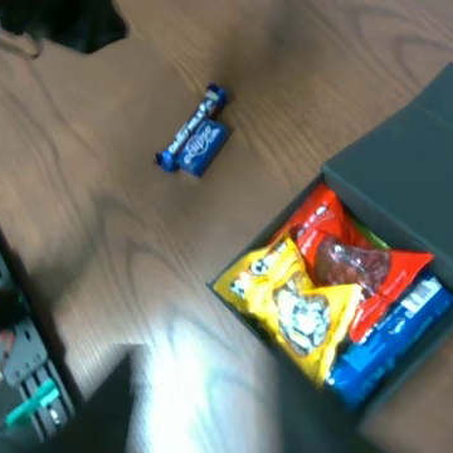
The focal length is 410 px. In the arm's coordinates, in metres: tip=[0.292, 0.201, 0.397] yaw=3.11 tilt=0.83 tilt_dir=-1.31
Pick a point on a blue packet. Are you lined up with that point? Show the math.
Blue packet: pixel (364, 364)
Spot straight below the gripper: (308, 377)
Gap right in the picture ≈ 0.058 m
Gap up in the picture ≈ 0.012 m
Picture right, in the arm's axes = (cos(yaw), sin(yaw)) = (cos(3.11), sin(3.11)) = (-1.000, 0.032)
Picture up, in the arm's axes = (-sin(yaw), cos(yaw)) = (-0.032, -1.000)
Move = gap right · picture right + gap up · picture up = 0.058 · (-1.000, 0.032) + 0.012 · (-0.032, -1.000) = (-0.058, -0.010) m
New position = tip + move = (0.292, 0.201) + (-0.058, -0.010) = (0.234, 0.191) m
Length of the move = √((-0.058)² + (-0.010)²) = 0.059 m
Lined up (within 0.02 m)? 0.059 ≥ 0.02, so no
